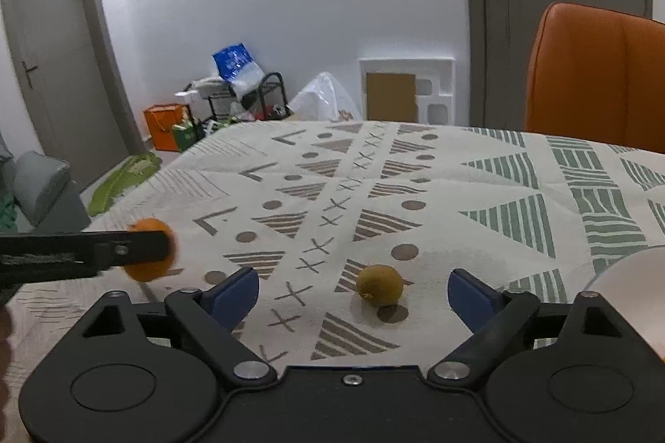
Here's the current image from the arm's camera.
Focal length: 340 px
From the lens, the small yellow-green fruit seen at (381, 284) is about 19.4 cm away.
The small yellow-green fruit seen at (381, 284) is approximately 2.9 cm in width.
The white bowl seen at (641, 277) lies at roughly 14.2 cm from the camera.
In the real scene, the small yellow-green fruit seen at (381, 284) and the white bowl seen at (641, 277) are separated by 16.1 cm, point to point.
